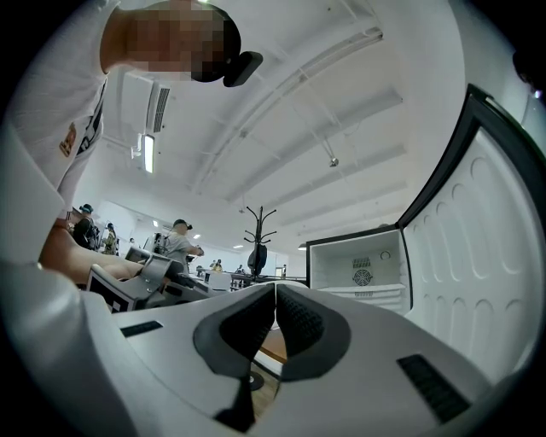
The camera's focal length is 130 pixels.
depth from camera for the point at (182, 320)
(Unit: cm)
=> around 4.7 centimetres
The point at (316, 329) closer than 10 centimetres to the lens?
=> yes
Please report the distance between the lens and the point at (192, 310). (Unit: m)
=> around 0.056 metres
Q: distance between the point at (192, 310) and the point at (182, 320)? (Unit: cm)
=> around 0.9 centimetres
